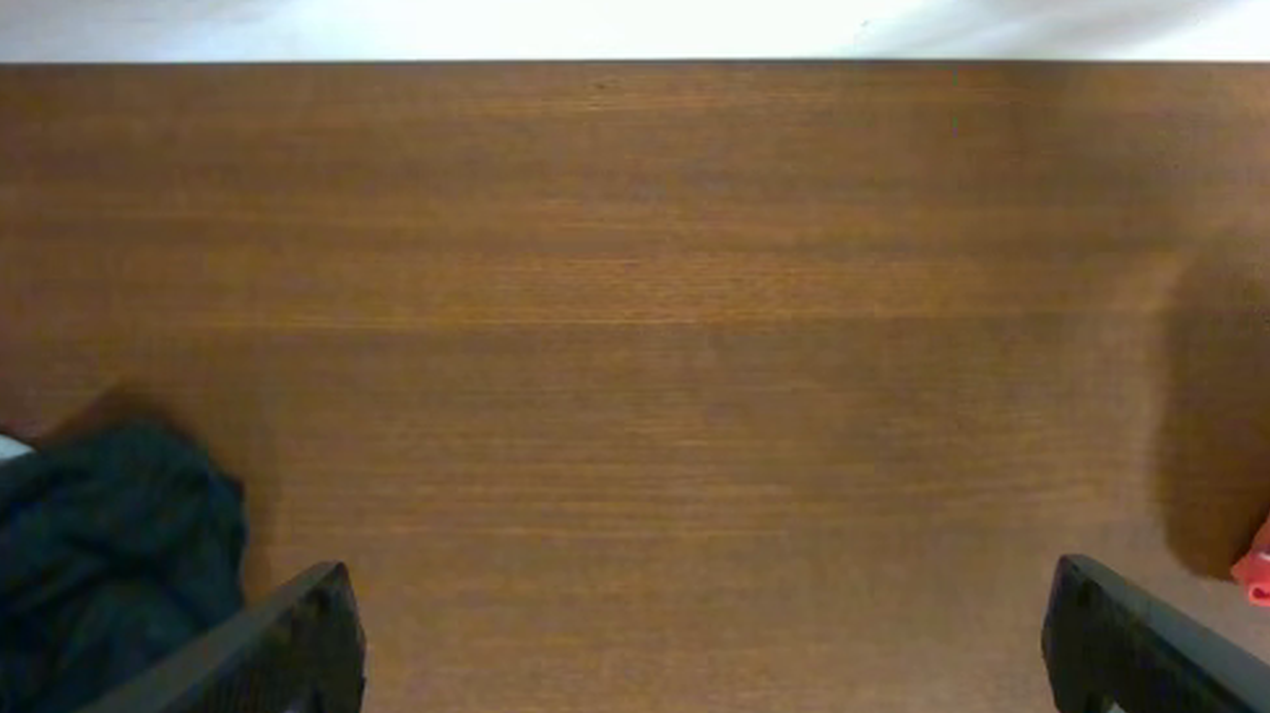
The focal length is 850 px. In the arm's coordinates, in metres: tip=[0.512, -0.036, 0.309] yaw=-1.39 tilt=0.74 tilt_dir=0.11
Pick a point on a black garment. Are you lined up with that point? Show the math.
Black garment: at (92, 578)
Where the gripper would land, going straight down: (665, 566)
Gap right in the picture ~ -0.247 m
Gap up in the picture ~ -0.008 m
Picture right, in the arm's axes = (cos(yaw), sin(yaw)) = (cos(-1.39), sin(-1.39)) = (0.180, -0.984)
Picture up, in the arm's axes = (-sin(yaw), cos(yaw)) = (0.984, 0.180)
Move = gap right * picture right + gap up * picture up = -0.247 * (0.180, -0.984) + (-0.008) * (0.984, 0.180) = (-0.052, 0.242) m
Goal = tip + move = (0.512, -0.036) + (-0.052, 0.242) = (0.460, 0.206) m
Distance to move = sqrt((-0.052)**2 + 0.242**2) = 0.248 m
Lined up (within 0.02 m)? 0.248 >= 0.02, so no
